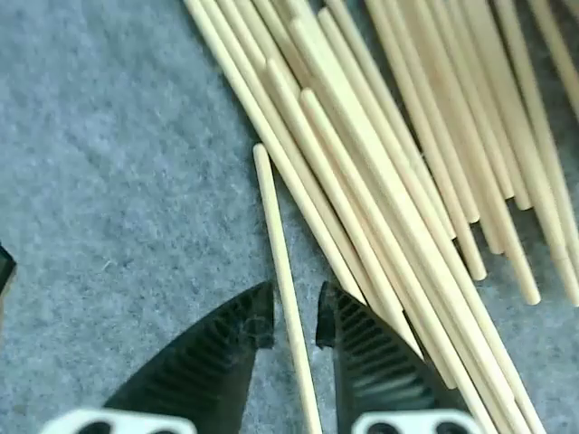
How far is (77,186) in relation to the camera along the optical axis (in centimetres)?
15.8

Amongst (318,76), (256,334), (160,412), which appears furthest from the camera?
(318,76)

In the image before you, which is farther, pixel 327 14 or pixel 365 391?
pixel 327 14

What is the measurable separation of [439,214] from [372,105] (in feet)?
0.164

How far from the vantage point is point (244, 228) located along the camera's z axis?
0.161 m

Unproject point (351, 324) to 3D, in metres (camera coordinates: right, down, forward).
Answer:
(0.014, 0.028, 0.106)

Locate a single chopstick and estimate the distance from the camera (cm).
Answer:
[276,226], 15.9 cm

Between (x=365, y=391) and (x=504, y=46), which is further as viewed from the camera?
(x=504, y=46)

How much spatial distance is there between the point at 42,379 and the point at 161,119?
11.2 cm

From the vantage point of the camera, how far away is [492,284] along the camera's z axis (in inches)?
6.49

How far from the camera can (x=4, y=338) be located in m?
0.159

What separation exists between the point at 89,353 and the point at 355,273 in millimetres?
109

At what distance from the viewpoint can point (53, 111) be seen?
0.517 ft

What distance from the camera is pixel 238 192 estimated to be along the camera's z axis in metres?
0.161

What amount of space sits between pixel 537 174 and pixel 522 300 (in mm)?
51

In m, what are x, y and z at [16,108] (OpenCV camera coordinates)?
(-0.109, -0.042, 0.157)

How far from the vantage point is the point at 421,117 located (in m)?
0.158

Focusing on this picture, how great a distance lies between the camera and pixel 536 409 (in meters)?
0.167
